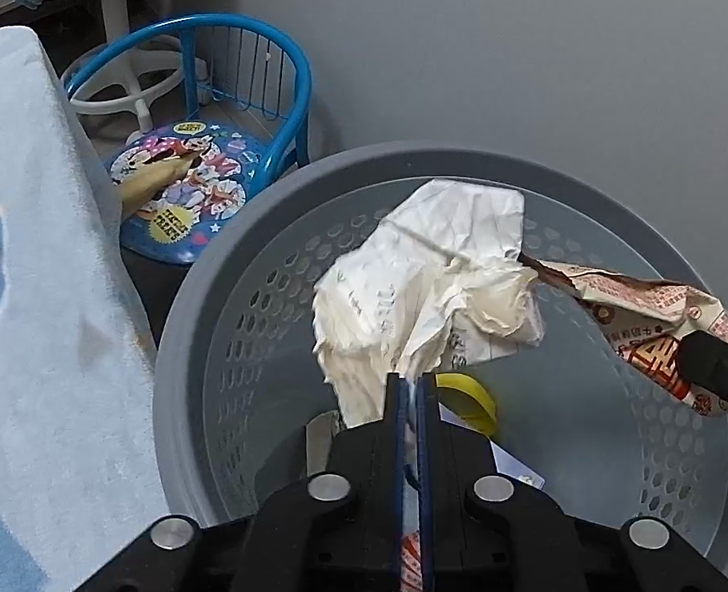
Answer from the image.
<question>depth of the point at (283, 349)
A rough figure will do. Say it as you would aloud.</question>
<answer>twenty-seven centimetres</answer>
<question>What is the true 3D distance from the point at (283, 349) to the point at (412, 289)? A rough figure will do. Say it as you would aloud.</question>
<answer>fifteen centimetres</answer>
<question>Which sits further from the lens, the point at (613, 497) or the point at (441, 339)?</question>
<answer>the point at (613, 497)</answer>
<question>Nearer to camera: the point at (614, 122), or the point at (412, 289)?</question>
<answer>the point at (412, 289)</answer>
<question>distance from the point at (223, 565) to the point at (613, 497)? A rough figure will do. Say it as you would aloud.</question>
<answer>twenty-seven centimetres</answer>
<question>Can you estimate how far the point at (614, 122) is from the point at (221, 293)? A rough figure will do. Say it as you would aloud.</question>
<answer>thirty-one centimetres</answer>
<question>Compare the point at (221, 293) with the point at (223, 565): which one is closer to the camera?</question>
<answer>the point at (223, 565)</answer>
